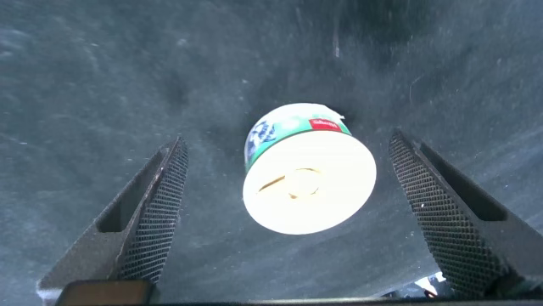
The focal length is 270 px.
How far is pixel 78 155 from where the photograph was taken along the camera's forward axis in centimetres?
14.7

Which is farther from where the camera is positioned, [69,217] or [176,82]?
[69,217]

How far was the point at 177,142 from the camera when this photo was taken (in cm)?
11.2

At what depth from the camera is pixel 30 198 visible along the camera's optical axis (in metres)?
0.16

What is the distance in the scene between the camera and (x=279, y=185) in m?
0.13

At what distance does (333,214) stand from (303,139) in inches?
2.13

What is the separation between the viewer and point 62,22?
11.1cm

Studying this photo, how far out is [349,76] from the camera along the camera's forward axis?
0.14 meters

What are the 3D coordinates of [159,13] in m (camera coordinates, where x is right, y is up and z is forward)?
(-0.044, 0.058, 0.114)

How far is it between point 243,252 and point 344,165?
12.3 cm

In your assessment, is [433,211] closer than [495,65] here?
Yes

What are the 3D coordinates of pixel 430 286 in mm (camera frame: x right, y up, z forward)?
(211, -172, 349)

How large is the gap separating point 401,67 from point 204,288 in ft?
0.74

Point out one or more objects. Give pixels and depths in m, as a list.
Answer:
- can (309,168): 0.131 m

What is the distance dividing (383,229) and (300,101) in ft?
0.46

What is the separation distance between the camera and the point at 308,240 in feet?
0.71

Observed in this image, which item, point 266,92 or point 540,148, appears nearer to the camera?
point 266,92

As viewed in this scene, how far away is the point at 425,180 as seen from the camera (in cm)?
9.4
